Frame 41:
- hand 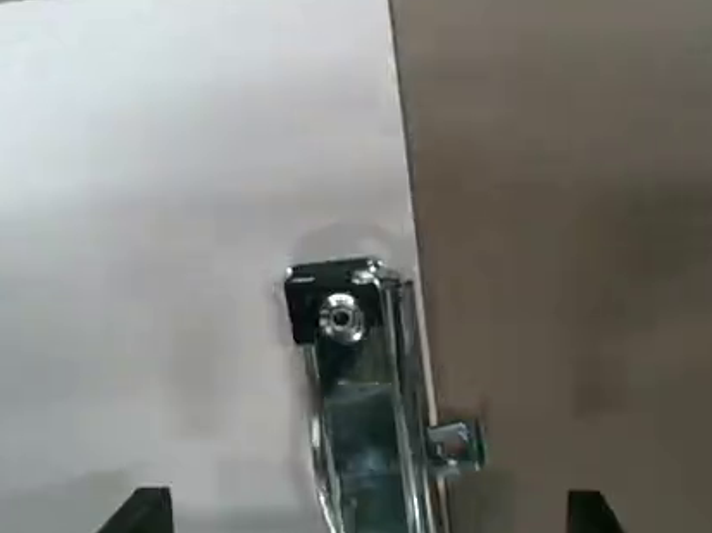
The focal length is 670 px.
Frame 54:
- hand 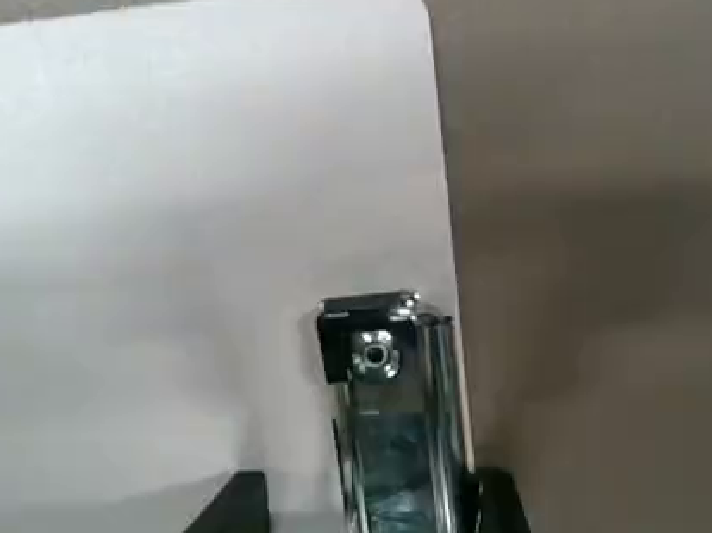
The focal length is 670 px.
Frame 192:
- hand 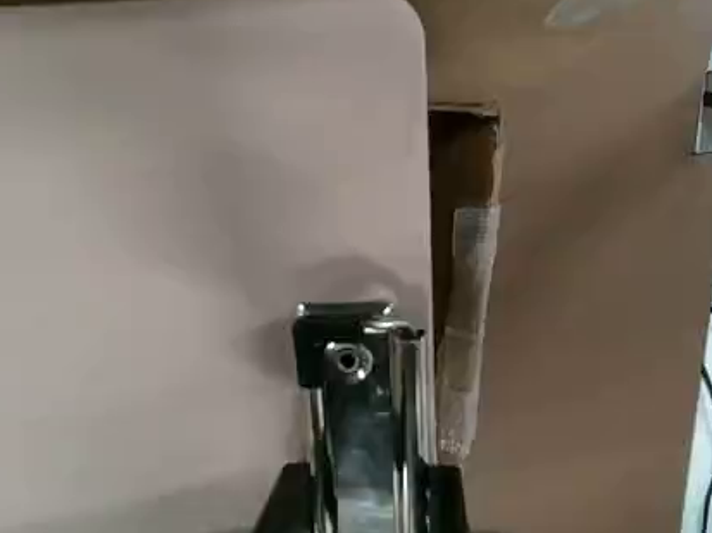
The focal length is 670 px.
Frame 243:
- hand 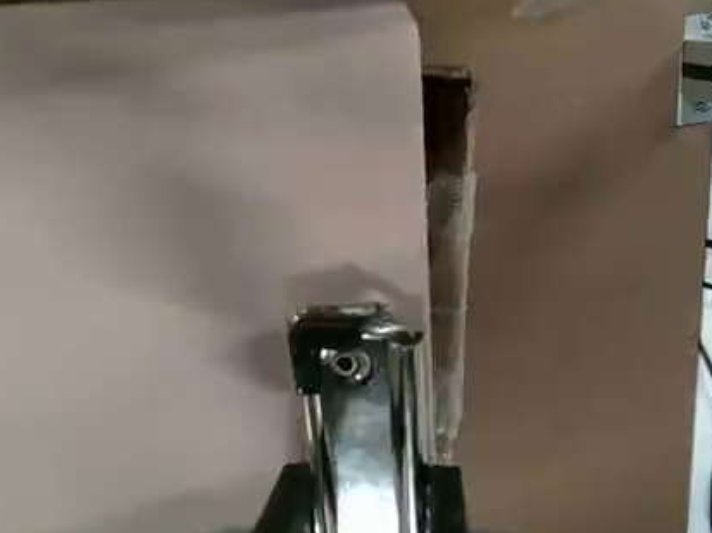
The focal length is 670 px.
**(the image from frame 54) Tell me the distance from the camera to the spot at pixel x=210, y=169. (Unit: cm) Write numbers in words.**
Fourteen centimetres

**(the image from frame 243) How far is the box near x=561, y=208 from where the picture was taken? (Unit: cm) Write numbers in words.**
Forty-seven centimetres

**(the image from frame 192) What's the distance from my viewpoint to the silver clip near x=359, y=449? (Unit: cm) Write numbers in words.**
Fourteen centimetres

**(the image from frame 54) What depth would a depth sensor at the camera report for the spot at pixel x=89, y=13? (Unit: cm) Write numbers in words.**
Thirteen centimetres

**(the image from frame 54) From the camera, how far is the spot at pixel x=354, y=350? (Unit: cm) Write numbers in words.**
Fourteen centimetres

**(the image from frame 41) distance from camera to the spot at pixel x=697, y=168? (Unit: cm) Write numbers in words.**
Fourteen centimetres

